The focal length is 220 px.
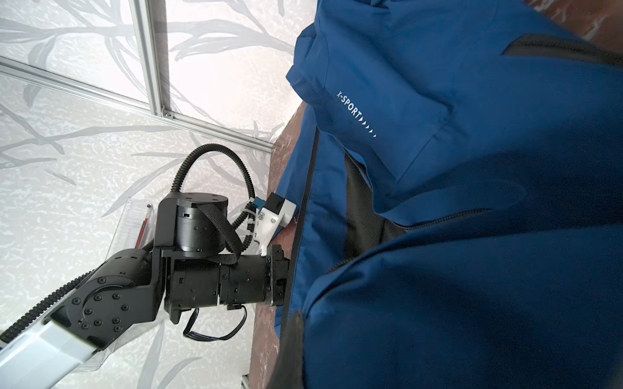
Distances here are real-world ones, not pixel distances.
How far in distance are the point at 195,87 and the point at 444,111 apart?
2.210 ft

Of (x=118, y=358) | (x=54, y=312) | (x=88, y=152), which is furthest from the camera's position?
(x=88, y=152)

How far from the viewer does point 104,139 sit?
0.66m

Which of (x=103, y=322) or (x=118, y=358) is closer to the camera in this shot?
(x=103, y=322)

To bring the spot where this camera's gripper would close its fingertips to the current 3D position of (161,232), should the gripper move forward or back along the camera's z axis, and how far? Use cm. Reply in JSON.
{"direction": "forward", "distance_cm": 11.6}

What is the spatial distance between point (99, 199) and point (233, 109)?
455 mm

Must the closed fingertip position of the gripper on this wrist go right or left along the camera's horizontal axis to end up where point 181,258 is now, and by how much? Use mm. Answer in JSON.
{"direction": "left", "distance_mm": 119}

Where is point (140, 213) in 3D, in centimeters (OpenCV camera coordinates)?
(-42.1, 4.1, 56.8)

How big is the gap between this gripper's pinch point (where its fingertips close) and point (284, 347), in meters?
0.02

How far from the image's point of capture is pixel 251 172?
850 mm

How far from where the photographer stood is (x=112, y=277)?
0.625 feet

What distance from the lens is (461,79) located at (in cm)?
19.6

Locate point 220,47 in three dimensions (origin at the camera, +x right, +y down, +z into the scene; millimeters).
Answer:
(-204, -342, 537)

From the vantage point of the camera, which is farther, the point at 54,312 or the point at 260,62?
the point at 260,62

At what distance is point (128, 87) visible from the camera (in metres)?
0.65

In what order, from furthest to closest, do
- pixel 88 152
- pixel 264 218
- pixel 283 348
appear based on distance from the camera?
pixel 88 152, pixel 264 218, pixel 283 348

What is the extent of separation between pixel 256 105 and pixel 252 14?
25.4 centimetres

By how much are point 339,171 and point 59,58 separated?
0.81 m

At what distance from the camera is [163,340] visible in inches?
23.81

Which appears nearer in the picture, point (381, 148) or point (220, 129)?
point (381, 148)

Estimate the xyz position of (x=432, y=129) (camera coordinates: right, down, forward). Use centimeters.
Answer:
(12.3, -6.0, 21.0)

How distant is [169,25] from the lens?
1.623 ft

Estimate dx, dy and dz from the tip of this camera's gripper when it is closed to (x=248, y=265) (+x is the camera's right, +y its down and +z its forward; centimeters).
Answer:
(-6.3, 2.5, 16.2)

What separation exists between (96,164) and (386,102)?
801 mm

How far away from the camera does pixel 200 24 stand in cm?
48.9

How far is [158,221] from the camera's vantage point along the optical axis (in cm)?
21.0

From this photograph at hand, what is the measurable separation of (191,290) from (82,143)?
2.326 ft
